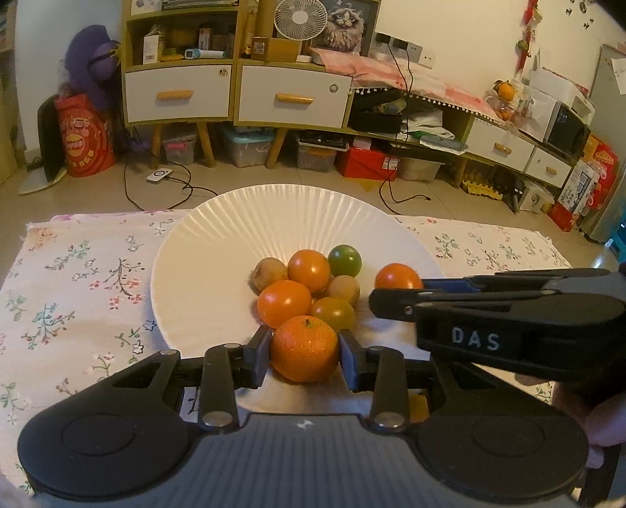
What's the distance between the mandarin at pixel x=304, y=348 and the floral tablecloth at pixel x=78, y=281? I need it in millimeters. 200 millimeters
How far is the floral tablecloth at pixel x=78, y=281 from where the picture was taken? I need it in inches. 7.5 inches
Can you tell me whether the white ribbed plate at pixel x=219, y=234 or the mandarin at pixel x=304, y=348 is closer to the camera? the mandarin
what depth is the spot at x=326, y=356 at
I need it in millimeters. 130 millimeters
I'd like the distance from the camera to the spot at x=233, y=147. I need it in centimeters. 96.6 centimeters
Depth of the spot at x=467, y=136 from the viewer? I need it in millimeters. 980 millimeters
